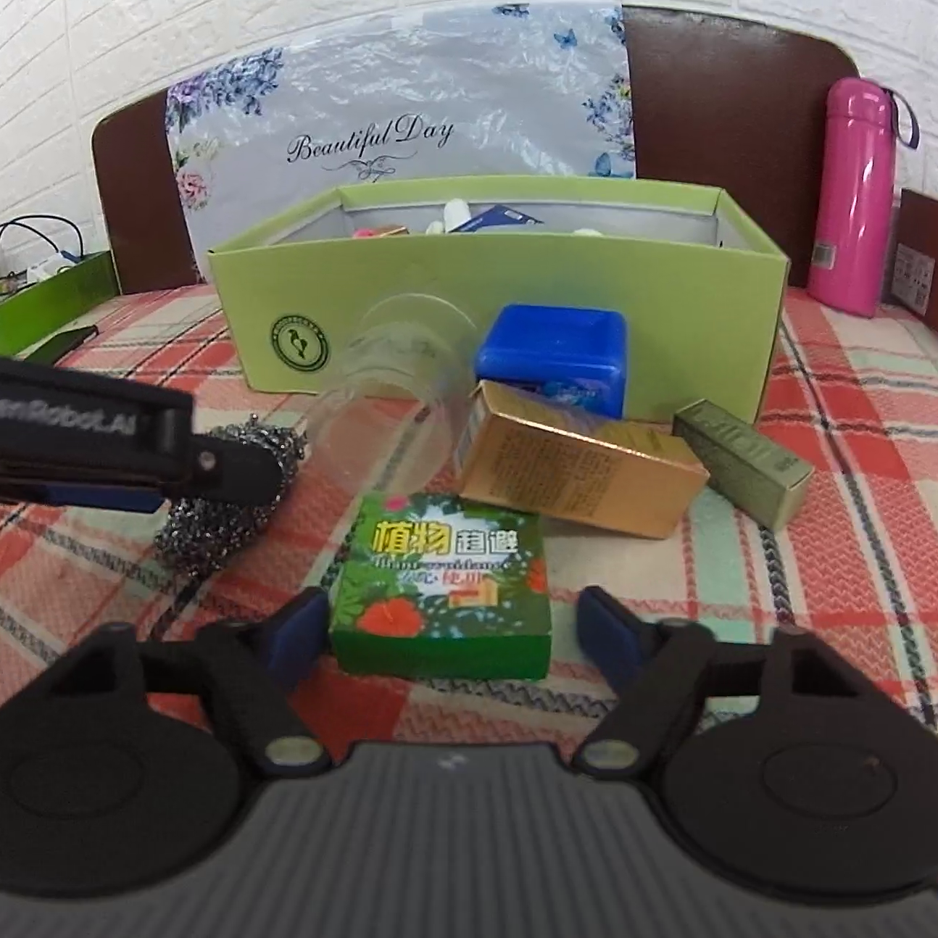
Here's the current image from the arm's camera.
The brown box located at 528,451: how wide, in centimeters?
3.6
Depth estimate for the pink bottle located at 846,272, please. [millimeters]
311
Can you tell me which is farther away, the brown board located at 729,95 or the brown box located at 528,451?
brown board
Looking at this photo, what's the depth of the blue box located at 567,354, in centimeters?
18.4
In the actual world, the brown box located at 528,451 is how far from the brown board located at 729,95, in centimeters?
39.7
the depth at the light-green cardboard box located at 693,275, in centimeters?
19.2
